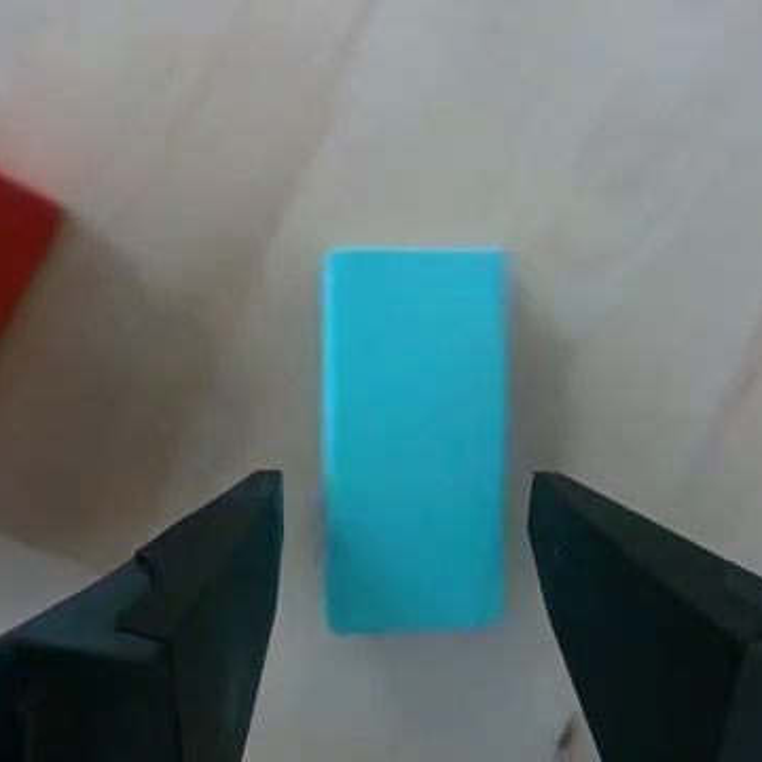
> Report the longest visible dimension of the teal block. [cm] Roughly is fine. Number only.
6
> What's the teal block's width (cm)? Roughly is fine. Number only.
3
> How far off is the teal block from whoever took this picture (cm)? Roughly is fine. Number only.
10
